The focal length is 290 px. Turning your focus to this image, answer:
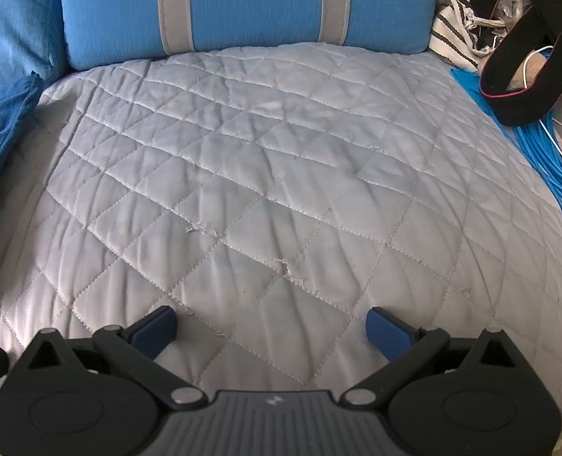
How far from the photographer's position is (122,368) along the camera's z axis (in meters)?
0.06

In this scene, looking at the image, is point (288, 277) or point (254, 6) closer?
point (288, 277)

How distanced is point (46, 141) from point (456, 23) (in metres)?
0.59

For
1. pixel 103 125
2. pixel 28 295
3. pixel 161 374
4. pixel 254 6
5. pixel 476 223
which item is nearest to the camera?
pixel 161 374

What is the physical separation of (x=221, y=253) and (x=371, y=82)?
25.8 cm

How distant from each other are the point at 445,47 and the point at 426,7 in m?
0.07

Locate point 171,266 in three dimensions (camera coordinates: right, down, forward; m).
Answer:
(-0.062, 0.021, 0.158)

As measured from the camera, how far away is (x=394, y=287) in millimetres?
155

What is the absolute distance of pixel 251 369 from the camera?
12.6 cm

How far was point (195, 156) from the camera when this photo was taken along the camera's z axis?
0.717 ft

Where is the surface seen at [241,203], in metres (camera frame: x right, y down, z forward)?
(-0.025, -0.016, 0.189)

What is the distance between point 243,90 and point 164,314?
0.25 m

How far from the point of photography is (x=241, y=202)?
0.623ft

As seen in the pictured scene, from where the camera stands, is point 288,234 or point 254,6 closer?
point 288,234

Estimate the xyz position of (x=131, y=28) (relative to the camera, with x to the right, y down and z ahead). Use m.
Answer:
(-0.198, -0.272, 0.290)

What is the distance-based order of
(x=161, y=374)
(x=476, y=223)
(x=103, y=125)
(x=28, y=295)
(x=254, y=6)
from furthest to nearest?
1. (x=254, y=6)
2. (x=103, y=125)
3. (x=476, y=223)
4. (x=28, y=295)
5. (x=161, y=374)

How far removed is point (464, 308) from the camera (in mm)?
149

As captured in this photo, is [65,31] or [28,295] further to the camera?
[65,31]

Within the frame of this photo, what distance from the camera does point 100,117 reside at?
25.7 cm

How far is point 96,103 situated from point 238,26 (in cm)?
20.7

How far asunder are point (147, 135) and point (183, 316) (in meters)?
0.18

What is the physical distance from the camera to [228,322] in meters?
0.14

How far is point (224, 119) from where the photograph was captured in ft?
0.83
